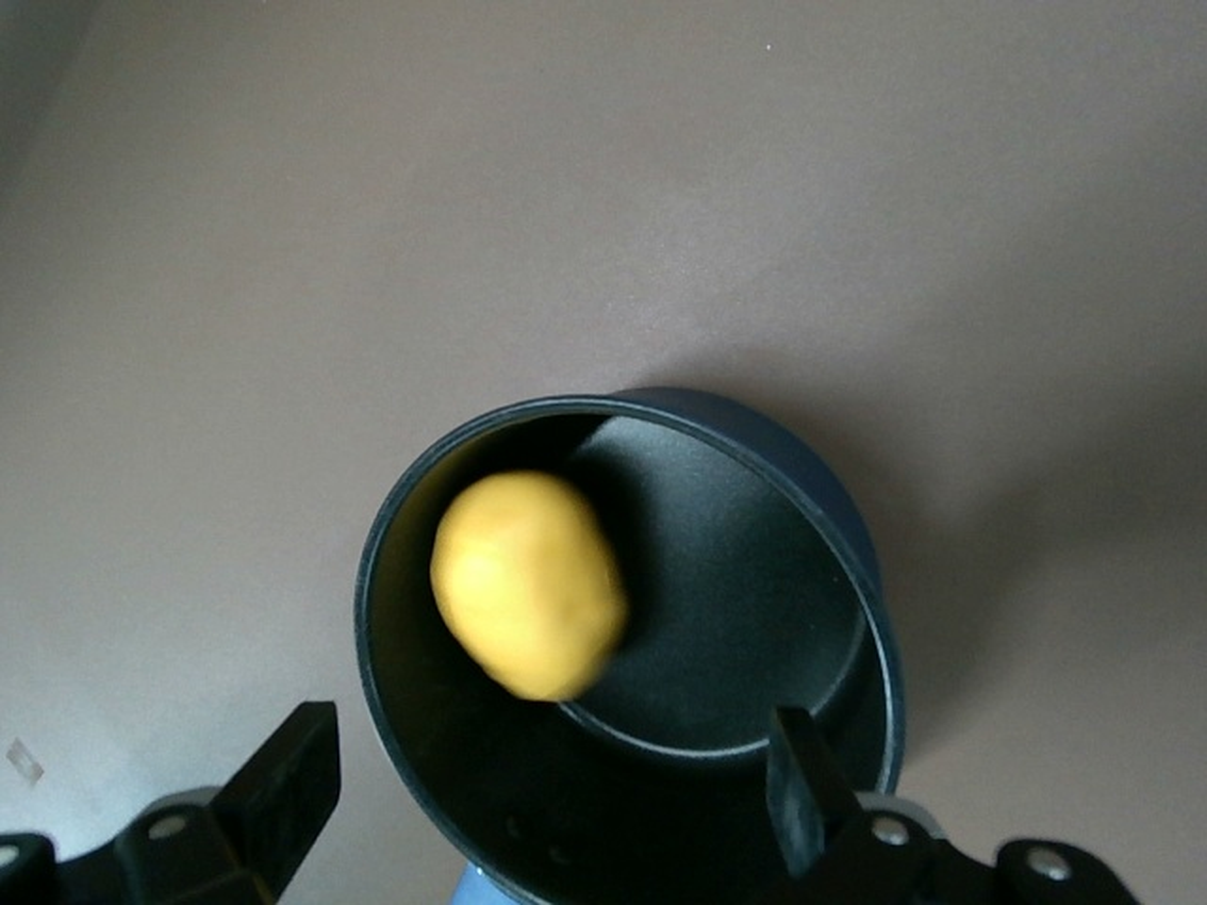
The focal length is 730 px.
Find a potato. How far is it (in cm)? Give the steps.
Position in the image: (529, 581)
Opposite edges: (479, 482), (579, 695)
Apparent size = √((579 − 479)² + (695 − 482)²) = 235 px
Real size ≈ 8.4 cm
Depth = focal length × real size ÷ apparent size = 730 × 8.4 ÷ 235 = 26.1 cm
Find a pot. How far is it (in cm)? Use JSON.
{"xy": [755, 566], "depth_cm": 26.7}
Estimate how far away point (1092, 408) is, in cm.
22.9
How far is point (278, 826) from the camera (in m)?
0.121
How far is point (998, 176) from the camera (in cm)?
22.8
